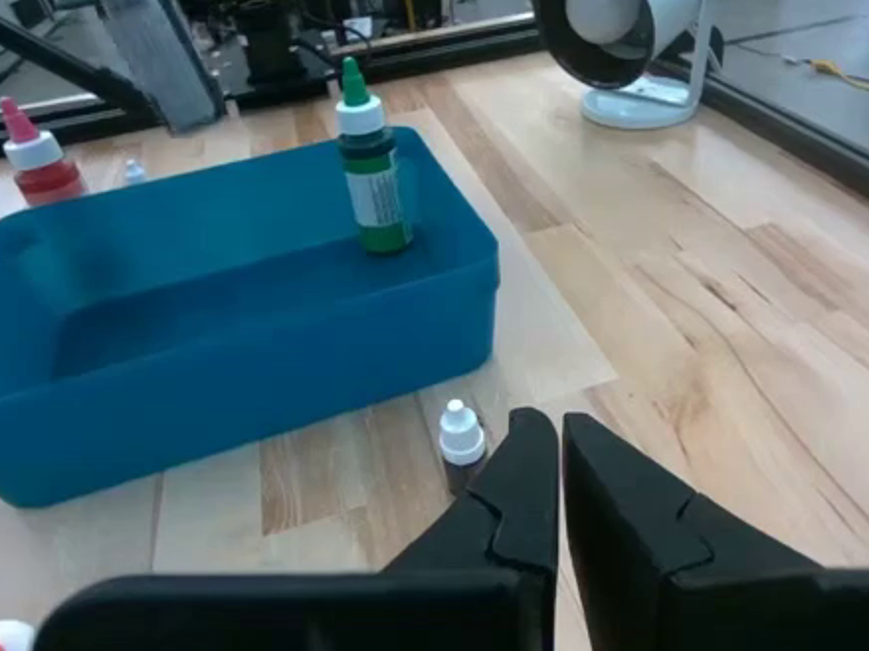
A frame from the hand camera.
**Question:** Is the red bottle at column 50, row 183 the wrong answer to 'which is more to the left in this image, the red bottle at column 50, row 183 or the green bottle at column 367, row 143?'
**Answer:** no

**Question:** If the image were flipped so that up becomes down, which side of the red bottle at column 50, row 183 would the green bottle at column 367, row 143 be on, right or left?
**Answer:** right

